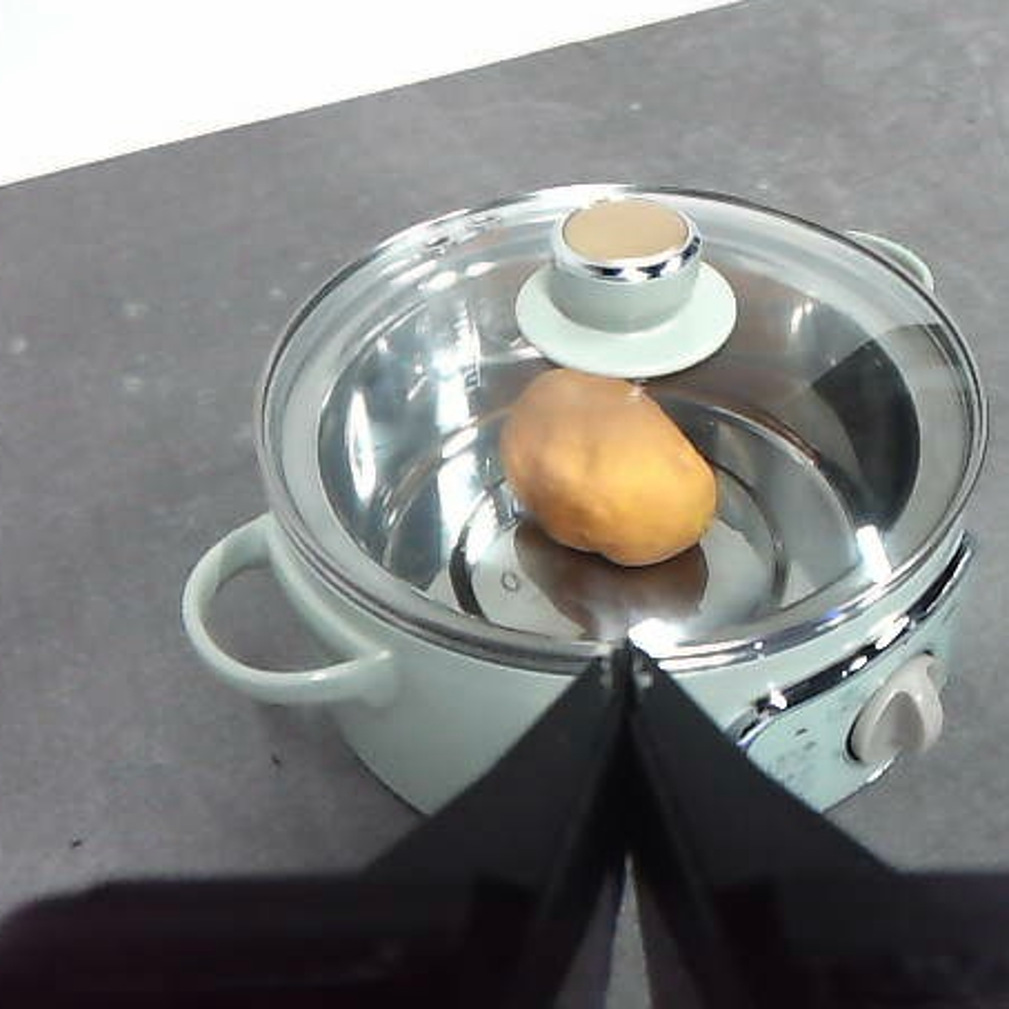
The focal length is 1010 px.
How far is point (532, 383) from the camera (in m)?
0.409
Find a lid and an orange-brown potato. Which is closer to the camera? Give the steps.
Lid: at (801, 358), depth ≈ 41.6 cm
Orange-brown potato: at (598, 463), depth ≈ 37.2 cm
Depths: 37.2 < 41.6
Answer: orange-brown potato
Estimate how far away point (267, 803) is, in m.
0.382
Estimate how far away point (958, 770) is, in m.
0.392
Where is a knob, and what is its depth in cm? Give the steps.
Location: (901, 721)
Endpoints: (860, 760), (940, 680)
Apparent size = √((940 − 860)² + (760 − 680)²) = 113 px
Actual size ≈ 3.6 cm
Distance = focal length × actual size ÷ apparent size = 1010 × 3.6 ÷ 113 = 32.2 cm
